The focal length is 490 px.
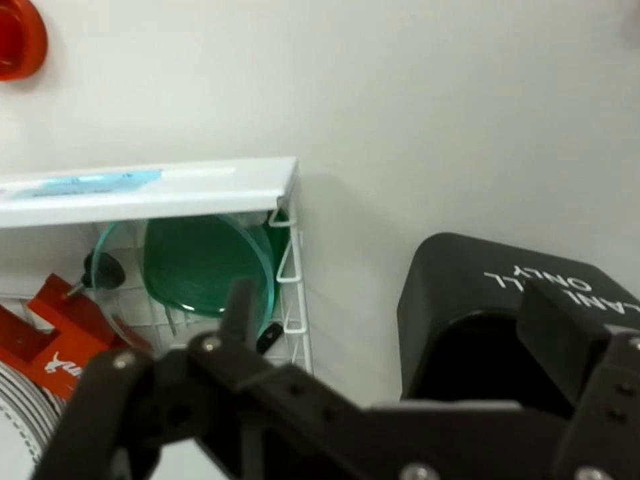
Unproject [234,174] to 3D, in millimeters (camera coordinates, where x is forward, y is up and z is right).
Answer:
(361, 49, -64)

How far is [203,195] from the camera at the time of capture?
30.8 cm

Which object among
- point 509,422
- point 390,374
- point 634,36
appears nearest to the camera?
point 509,422

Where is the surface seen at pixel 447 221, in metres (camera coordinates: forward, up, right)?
(0.447, 0.016, 0.114)

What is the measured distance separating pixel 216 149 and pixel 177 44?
90 mm

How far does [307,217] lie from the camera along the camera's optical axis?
45.0 cm

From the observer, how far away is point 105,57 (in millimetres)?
403

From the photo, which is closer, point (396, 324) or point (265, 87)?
point (265, 87)

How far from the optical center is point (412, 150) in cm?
42.3

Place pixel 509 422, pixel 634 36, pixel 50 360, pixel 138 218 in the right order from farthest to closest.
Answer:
1. pixel 50 360
2. pixel 634 36
3. pixel 138 218
4. pixel 509 422

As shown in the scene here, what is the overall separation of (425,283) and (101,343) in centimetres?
29.2

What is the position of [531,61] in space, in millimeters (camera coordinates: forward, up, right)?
(393, 140, 165)

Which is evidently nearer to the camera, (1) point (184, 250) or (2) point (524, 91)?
(2) point (524, 91)

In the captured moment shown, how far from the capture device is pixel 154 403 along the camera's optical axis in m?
0.104

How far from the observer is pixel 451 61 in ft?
1.295

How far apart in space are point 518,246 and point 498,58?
0.165 meters

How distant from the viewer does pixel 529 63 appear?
39.3 cm

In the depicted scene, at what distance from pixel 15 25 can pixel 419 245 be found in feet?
1.262

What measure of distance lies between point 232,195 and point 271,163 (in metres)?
0.104

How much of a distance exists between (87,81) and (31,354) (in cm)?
25.4

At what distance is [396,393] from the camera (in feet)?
1.718

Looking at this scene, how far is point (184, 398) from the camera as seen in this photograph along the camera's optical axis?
107 mm

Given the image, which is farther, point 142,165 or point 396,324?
point 396,324
